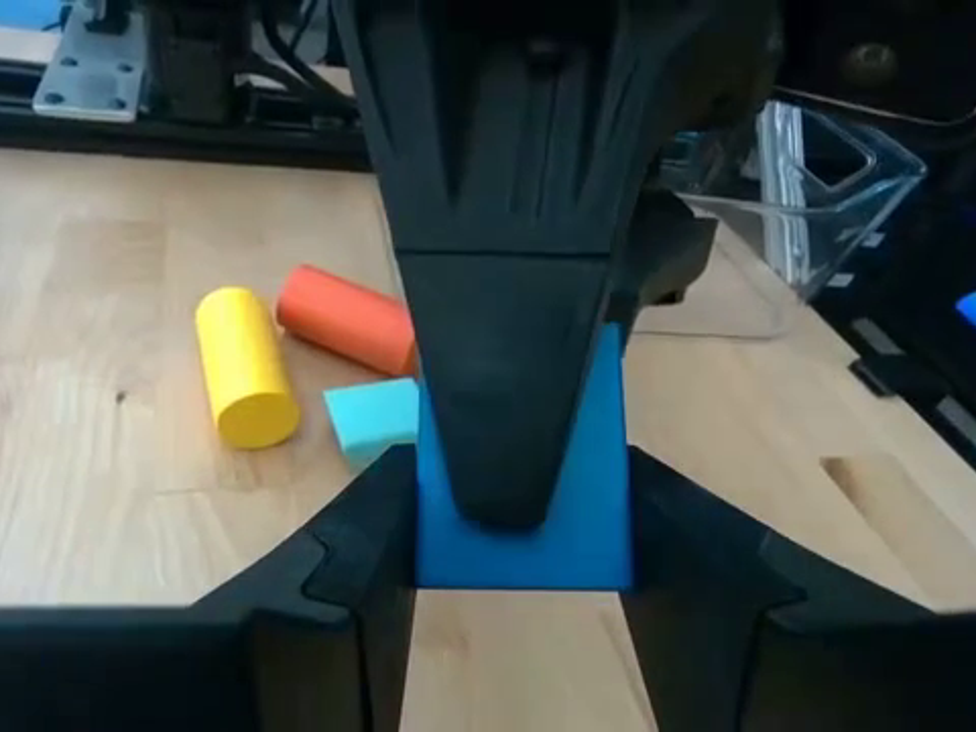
Q1. If the blue block located at column 576, row 556 and the light-blue block located at column 373, row 409 got mixed up and traded places, where would the light-blue block located at column 373, row 409 sit relative to the blue block located at column 576, row 556 afterward, right or left?
(a) left (b) right
A1. b

Q2. If a ripple spread out evenly in all directions from the camera, which object would it pass first, the light-blue block located at column 373, row 409 or the blue block located at column 576, row 556?
(a) the light-blue block (b) the blue block
A2. b

Q3. With zero at the image's left edge, would a horizontal ruler reading at the light-blue block located at column 373, row 409 exceed one at the blue block located at column 576, row 556?
(a) no (b) yes
A3. a

Q4. Which direction should the blue block located at column 576, row 556 be pushed, toward the camera or away from the camera, so it ends up the same distance from the lens as the yellow cylinder located at column 251, row 397?
(a) toward the camera (b) away from the camera
A4. b

